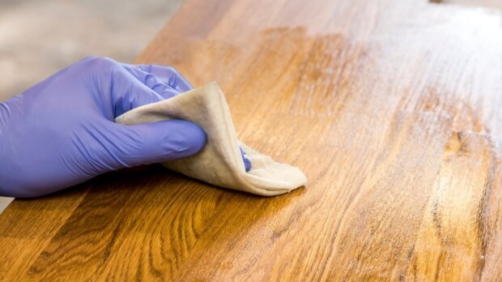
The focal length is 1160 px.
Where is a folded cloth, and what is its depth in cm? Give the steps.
Pixel: (219, 145)
Opposite edges: (154, 103), (290, 190)
Apparent span = sqrt((290 - 154)^2 + (190 - 103)^2) = 161 px
Physical span: about 9.5 cm
Distance = focal length * physical span / apparent span = 1160 * 9.5 / 161 = 68.4 cm
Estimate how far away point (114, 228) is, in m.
0.68
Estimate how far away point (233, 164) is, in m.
0.68
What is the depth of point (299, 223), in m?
0.68
